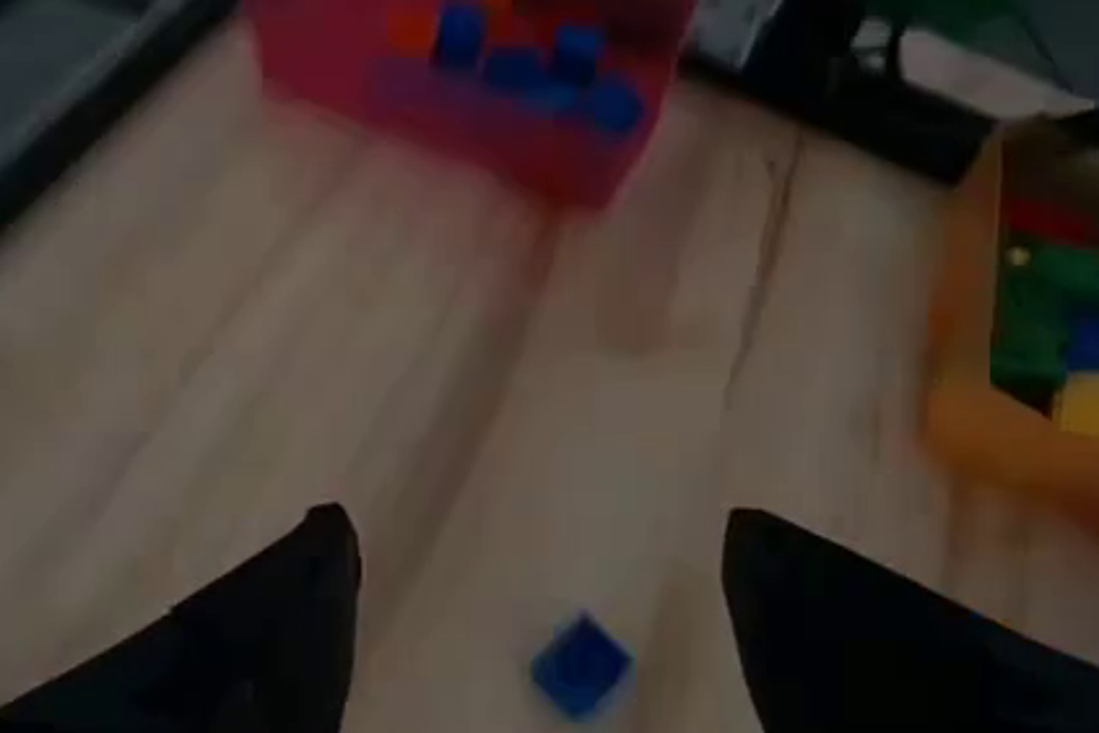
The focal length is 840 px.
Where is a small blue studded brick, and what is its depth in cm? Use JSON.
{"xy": [580, 666], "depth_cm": 35.8}
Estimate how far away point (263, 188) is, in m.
0.487
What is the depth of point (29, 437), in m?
0.386
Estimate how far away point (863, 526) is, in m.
0.441
